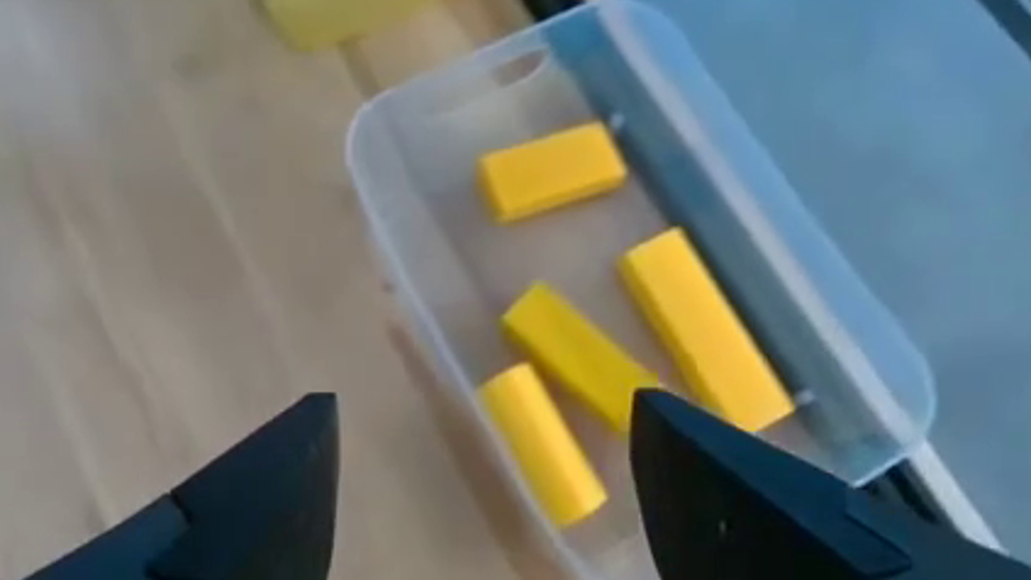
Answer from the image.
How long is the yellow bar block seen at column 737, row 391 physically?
Measured along its longest side, the yellow bar block seen at column 737, row 391 is about 8.9 centimetres.
